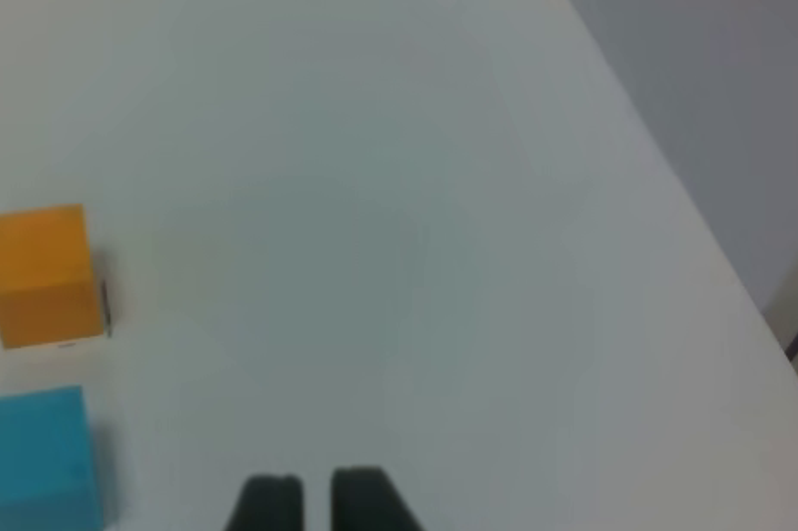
To slide the orange block at [40, 285] toward the centre of the photo, which side of it should you push on, right or left?
left
Using screen coordinates where y increases downward, is the dy needed to move a cursor from the orange block at [40, 285] to the blue cube at [33, 474] negative or positive?
positive
